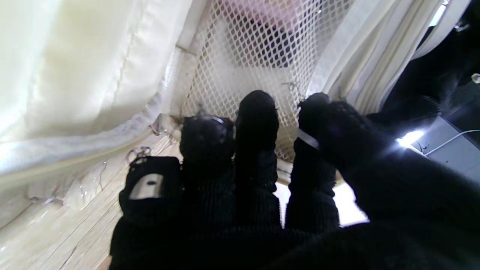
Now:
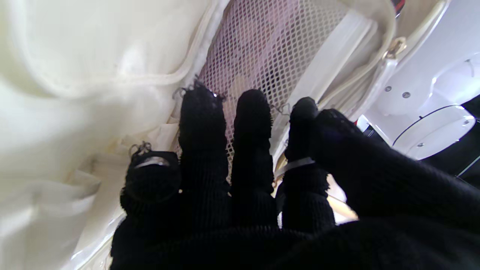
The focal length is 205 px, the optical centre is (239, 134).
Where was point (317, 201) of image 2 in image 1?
on the gripper
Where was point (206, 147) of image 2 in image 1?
moved
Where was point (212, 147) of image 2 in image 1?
moved
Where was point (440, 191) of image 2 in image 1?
on the gripper
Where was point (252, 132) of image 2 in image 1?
moved
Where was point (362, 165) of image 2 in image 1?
on the gripper
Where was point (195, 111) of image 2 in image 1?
moved
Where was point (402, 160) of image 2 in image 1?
on the gripper
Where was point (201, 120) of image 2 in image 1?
moved
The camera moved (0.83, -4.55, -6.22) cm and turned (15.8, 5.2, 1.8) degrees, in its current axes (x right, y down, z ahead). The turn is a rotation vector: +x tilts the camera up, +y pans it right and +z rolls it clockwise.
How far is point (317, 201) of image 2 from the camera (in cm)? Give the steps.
In image 1: it moves with the camera, so can't triangulate
Depth by eye ≈ 9.7 cm
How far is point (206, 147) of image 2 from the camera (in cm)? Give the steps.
In image 1: it moved, so can't triangulate
Depth by eye ≈ 9.1 cm
